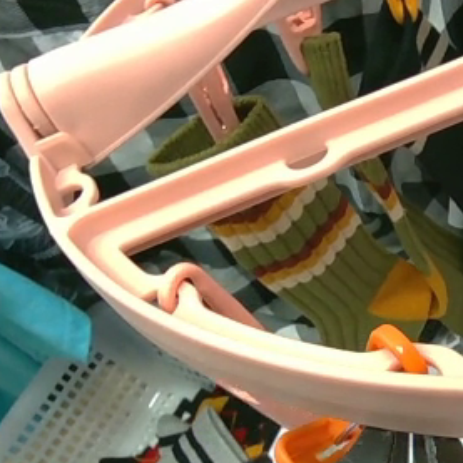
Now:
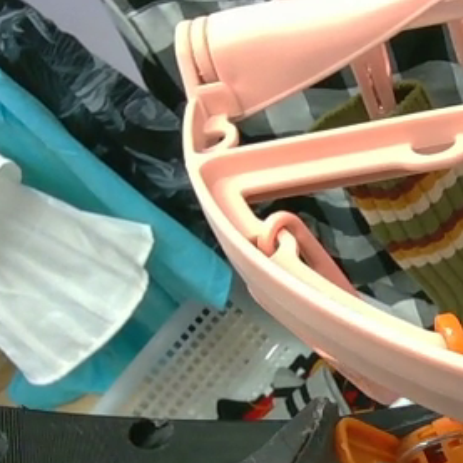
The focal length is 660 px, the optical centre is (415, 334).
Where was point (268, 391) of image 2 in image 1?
[153, 442]
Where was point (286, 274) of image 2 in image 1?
moved
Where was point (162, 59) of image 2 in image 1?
out of view
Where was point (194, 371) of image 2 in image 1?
[69, 434]
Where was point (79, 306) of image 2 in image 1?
out of view
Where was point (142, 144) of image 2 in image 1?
out of view
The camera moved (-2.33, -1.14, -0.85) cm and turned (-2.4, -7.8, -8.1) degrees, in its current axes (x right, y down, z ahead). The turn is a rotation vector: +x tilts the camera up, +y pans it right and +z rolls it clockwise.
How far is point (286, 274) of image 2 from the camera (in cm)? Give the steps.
In image 1: it moved, so can't triangulate
Estimated depth ~ 13.7 cm
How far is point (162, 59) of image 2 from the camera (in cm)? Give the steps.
In image 1: out of view, so can't triangulate
Estimated depth ~ 49.3 cm
